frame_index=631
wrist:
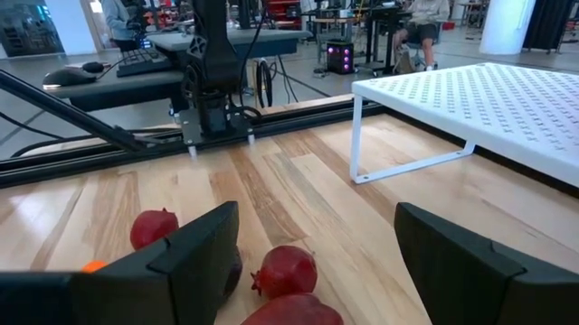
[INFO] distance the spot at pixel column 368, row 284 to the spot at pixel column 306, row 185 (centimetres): 17.3
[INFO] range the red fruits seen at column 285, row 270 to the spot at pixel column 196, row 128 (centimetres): 39.1
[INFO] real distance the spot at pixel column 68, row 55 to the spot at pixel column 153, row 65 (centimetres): 450.2
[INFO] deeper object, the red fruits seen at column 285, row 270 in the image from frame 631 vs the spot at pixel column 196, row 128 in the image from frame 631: spot at pixel column 196, row 128 in the image from frame 631
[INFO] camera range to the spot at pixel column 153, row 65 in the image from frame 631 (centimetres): 85.9
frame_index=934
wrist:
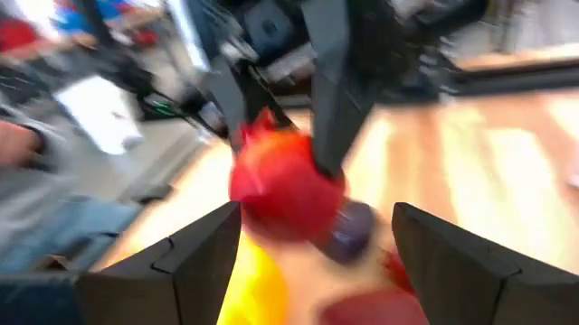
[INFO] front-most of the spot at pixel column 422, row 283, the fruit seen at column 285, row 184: spot at pixel column 422, row 283
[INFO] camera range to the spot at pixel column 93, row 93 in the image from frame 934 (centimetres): 237.4
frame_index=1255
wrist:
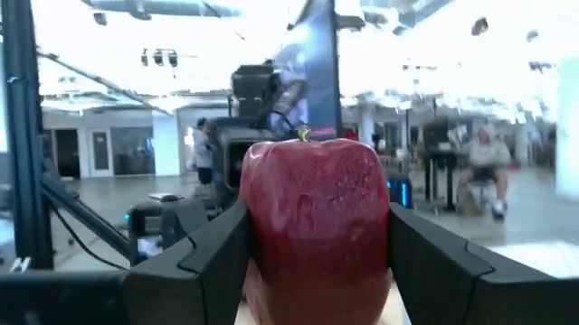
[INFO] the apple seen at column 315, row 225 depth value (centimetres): 8.8
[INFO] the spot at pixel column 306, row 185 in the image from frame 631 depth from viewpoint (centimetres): 40.4
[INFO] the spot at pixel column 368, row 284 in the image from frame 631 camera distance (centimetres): 25.6
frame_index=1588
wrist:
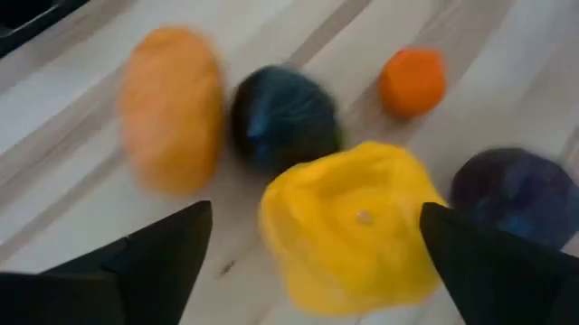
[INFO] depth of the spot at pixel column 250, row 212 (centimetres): 17.3
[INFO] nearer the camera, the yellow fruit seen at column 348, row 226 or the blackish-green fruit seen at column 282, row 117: yellow fruit
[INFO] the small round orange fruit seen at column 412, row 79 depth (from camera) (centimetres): 17.3
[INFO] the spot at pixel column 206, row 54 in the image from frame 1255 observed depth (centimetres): 438.9
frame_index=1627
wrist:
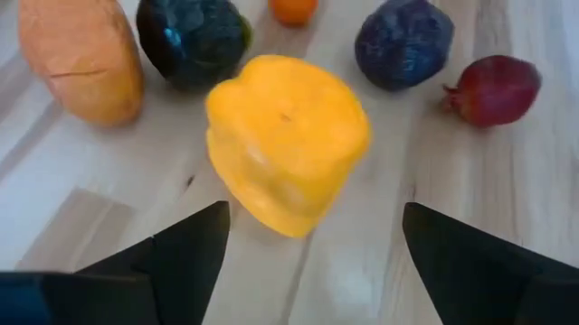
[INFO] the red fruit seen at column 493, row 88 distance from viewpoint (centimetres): 17.7
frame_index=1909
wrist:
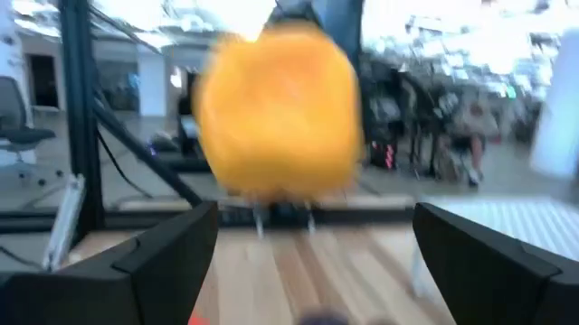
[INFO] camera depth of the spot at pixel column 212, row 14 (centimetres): 452.7
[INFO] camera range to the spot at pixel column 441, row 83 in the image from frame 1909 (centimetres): 465.5
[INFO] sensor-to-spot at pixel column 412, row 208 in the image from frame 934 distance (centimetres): 9.9
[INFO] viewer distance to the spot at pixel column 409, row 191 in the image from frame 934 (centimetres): 33.7
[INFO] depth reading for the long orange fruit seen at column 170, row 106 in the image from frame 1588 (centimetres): 13.0
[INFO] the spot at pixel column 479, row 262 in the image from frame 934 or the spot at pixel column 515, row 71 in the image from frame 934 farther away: spot at pixel column 515, row 71 in the image from frame 934
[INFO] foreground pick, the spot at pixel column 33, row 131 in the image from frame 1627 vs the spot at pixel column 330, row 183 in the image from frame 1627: spot at pixel column 330, row 183 in the image from frame 1627
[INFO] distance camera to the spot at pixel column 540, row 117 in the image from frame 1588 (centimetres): 21.0
